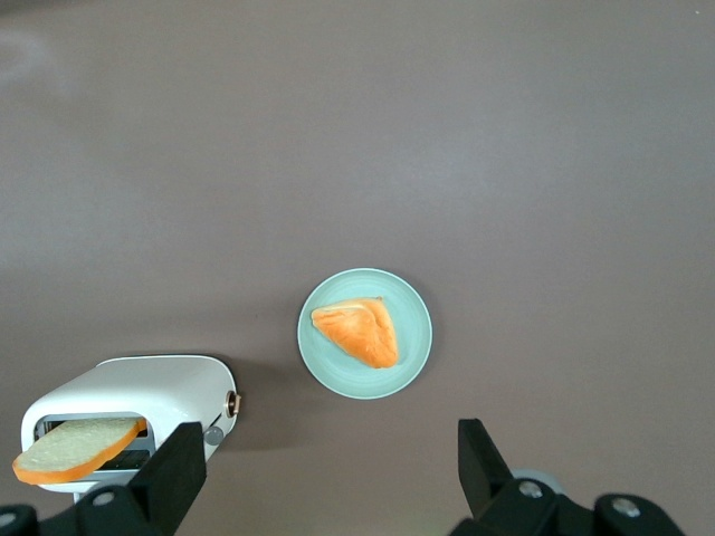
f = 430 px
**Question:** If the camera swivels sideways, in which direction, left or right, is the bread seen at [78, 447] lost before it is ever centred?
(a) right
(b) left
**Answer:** (a)

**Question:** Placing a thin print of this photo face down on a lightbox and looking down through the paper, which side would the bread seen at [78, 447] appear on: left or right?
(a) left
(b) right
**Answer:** (b)

